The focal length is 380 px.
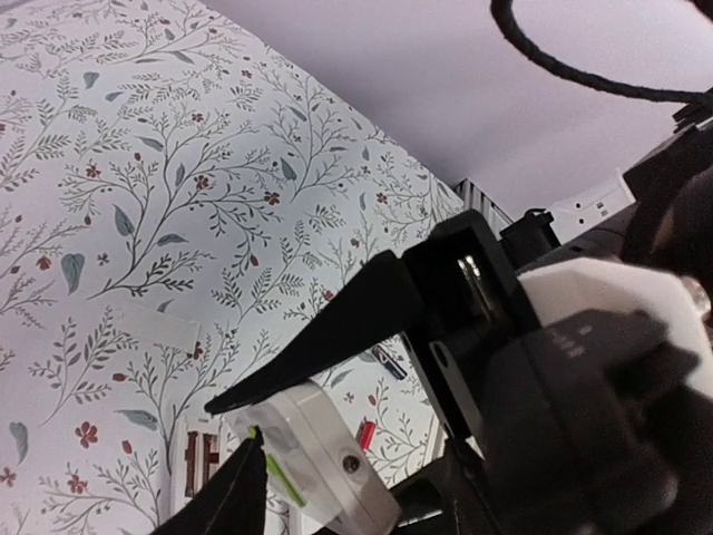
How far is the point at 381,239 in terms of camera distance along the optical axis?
0.453 m

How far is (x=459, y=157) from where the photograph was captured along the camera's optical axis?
2.156 ft

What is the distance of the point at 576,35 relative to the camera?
0.420 meters

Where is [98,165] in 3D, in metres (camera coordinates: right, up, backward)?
(-0.228, 0.087, -0.280)

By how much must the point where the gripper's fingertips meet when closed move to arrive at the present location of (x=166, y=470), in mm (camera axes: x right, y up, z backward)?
(-129, -92, -120)

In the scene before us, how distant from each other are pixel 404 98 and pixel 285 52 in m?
0.216

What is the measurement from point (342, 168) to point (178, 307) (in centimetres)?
27.7

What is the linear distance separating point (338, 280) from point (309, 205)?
90 millimetres

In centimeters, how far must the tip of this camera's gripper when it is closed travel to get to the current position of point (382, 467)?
25.6

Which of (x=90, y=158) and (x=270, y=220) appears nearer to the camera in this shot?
(x=90, y=158)

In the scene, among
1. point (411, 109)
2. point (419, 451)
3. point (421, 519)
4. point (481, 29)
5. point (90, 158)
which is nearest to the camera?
point (421, 519)

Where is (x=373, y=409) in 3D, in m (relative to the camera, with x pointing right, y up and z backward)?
(0.018, -0.136, -0.335)

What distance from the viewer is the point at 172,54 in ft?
1.288

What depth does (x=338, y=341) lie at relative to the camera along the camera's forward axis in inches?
3.99

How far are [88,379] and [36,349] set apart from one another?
0.044m

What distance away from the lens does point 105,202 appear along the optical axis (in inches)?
10.71

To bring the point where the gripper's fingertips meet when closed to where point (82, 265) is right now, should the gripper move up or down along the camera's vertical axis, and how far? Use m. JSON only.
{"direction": "up", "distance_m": 0.049}

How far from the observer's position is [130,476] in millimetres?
197

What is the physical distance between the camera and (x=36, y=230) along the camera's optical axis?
225 millimetres

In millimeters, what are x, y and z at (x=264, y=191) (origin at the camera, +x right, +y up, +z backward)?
(-92, 74, -382)

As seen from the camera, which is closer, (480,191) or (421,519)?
(421,519)

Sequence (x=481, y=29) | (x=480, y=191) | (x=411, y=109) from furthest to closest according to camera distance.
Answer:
1. (x=480, y=191)
2. (x=411, y=109)
3. (x=481, y=29)

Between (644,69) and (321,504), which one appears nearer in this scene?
(321,504)

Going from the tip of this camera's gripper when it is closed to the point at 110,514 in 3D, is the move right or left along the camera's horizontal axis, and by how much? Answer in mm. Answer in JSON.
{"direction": "left", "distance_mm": 159}

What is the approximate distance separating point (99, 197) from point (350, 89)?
0.453 m

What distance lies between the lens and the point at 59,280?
224mm

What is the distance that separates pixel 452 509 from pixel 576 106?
2.122 feet
